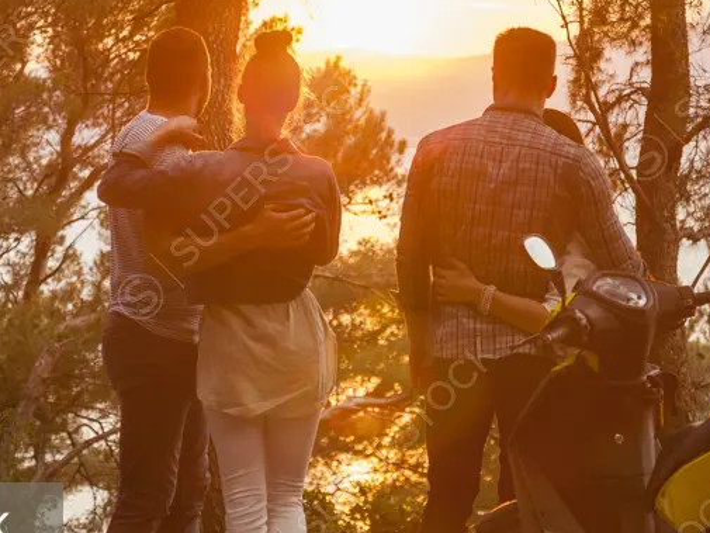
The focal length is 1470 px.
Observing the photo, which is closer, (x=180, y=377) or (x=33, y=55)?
(x=180, y=377)

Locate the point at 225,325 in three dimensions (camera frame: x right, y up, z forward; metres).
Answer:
(-0.41, -0.18, 4.61)

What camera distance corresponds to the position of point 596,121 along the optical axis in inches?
520

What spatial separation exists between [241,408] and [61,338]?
19400mm

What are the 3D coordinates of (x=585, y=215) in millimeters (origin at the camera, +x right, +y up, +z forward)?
(728, 160, 4626)

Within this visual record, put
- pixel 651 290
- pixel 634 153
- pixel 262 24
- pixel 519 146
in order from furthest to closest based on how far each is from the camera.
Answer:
1. pixel 262 24
2. pixel 634 153
3. pixel 519 146
4. pixel 651 290

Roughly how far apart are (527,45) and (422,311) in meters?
0.93

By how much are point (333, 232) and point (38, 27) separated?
14520 millimetres

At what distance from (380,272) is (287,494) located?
1761cm

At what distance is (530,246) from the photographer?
13.1ft

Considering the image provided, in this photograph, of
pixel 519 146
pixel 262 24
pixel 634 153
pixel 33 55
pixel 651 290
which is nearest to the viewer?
pixel 651 290

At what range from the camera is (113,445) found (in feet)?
76.0

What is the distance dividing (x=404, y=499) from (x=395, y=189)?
11.5 metres

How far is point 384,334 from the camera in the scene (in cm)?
2269

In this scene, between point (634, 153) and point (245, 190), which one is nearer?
point (245, 190)

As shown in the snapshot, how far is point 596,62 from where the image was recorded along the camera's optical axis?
12.7 meters

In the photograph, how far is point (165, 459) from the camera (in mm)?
4831

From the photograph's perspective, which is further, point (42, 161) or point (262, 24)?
point (42, 161)

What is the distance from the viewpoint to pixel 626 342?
393 centimetres

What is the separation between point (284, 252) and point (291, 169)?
28cm

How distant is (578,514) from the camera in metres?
4.14

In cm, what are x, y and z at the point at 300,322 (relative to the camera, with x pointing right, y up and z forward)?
(-17, -18, 467)

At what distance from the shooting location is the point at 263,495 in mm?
4670
